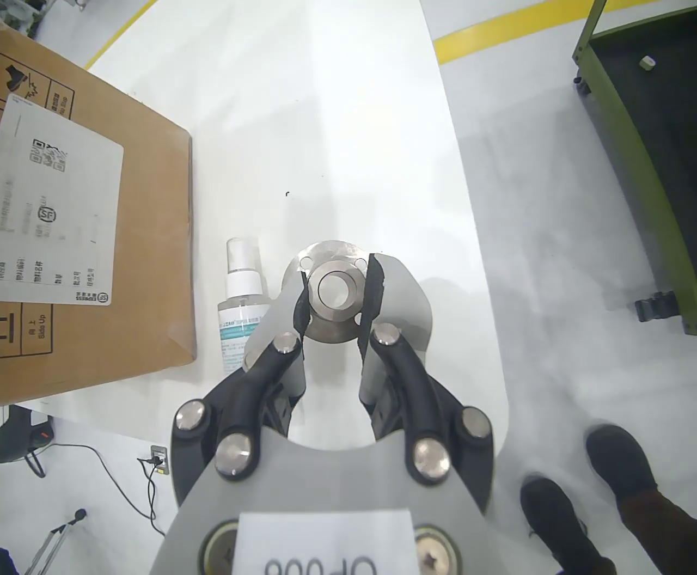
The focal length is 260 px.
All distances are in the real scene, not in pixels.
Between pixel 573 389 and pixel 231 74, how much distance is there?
0.912m

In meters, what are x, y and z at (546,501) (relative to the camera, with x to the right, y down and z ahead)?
(0.496, 0.526, 0.562)

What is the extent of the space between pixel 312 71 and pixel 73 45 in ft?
11.620

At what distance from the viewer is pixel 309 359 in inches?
7.66

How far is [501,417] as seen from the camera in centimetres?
14.4

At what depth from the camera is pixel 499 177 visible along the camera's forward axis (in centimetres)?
69.8

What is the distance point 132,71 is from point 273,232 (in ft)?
1.201

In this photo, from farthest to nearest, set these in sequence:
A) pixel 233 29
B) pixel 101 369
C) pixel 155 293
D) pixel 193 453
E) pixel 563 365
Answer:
1. pixel 563 365
2. pixel 233 29
3. pixel 155 293
4. pixel 101 369
5. pixel 193 453

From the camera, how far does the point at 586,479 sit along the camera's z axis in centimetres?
58.0

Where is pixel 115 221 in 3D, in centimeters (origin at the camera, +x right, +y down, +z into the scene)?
(-17.4, -4.6, 19.7)

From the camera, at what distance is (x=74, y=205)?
0.172 m

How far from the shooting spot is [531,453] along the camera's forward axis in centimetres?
63.6

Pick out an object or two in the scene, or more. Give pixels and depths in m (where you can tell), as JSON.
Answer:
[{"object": "round metal flange", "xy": [328, 255]}, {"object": "small spray bottle", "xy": [242, 297], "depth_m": 0.192}]

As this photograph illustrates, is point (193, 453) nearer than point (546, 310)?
Yes

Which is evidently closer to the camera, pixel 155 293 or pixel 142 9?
pixel 155 293

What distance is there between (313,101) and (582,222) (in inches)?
29.49

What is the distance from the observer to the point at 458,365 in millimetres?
155

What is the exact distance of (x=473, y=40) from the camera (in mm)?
742
